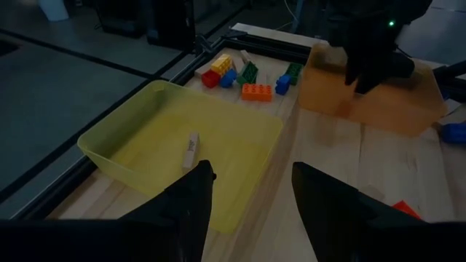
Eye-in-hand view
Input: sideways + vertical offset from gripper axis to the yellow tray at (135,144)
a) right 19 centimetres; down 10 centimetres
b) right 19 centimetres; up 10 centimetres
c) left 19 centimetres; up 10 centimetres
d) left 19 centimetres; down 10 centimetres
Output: d)
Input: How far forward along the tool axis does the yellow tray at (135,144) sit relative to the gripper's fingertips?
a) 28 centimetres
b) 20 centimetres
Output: a)
